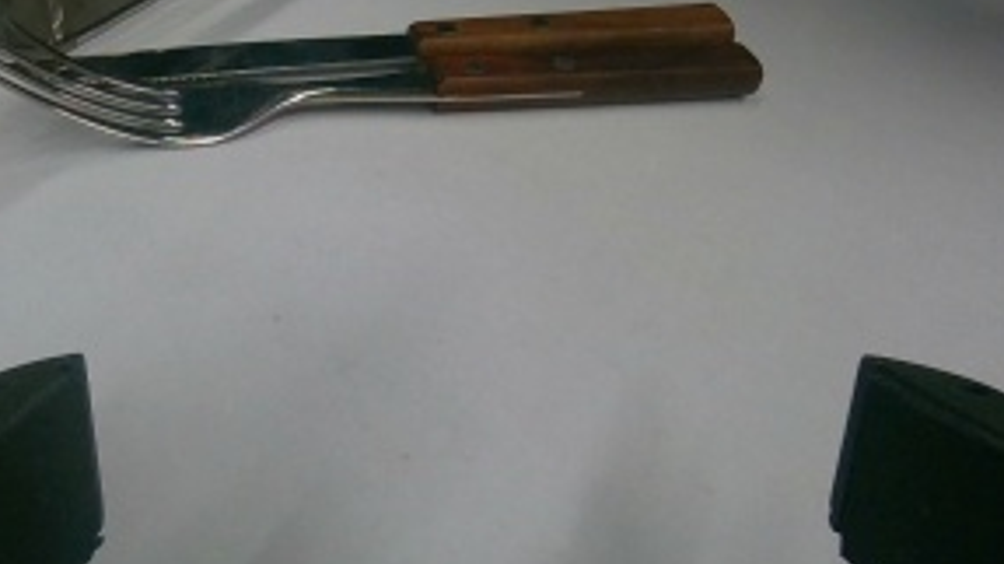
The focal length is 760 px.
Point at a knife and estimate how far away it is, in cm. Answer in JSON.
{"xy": [533, 36], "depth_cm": 21.1}
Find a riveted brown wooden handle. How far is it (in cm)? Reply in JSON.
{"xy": [697, 22], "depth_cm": 22.2}
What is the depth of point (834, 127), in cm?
22.4
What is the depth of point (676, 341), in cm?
16.6
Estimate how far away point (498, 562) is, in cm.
13.1
